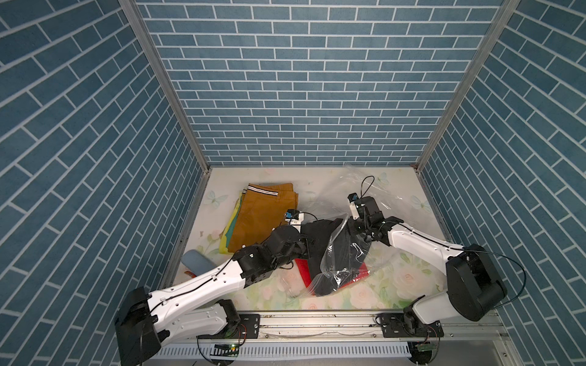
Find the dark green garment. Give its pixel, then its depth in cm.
(228, 237), 87.7 cm
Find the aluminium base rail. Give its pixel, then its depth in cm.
(292, 332), 74.4 cm
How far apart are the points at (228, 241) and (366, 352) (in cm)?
60.1
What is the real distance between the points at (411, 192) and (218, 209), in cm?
94.7
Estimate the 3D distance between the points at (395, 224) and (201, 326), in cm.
57.1
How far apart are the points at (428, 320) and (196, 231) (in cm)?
91.3
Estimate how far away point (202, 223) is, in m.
1.005
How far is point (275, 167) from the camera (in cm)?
125.7
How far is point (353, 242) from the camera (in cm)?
86.3
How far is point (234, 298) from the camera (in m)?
0.812
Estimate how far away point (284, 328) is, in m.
0.760
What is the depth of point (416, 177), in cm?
119.9
